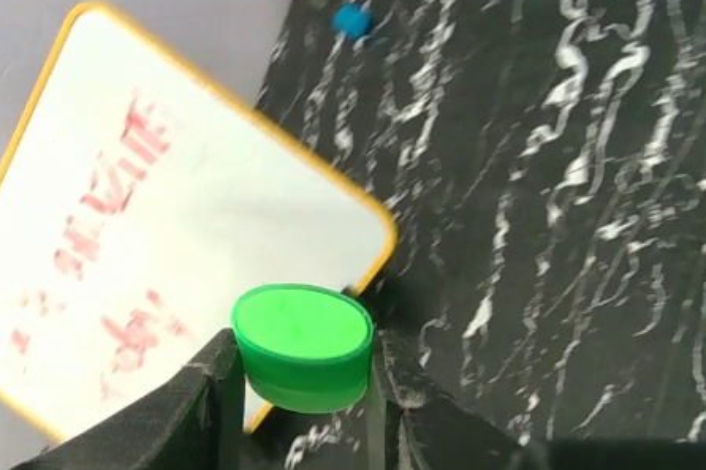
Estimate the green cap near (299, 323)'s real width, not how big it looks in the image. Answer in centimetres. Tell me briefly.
Width-wise, the green cap near (299, 323) comes in at 2.4 centimetres.
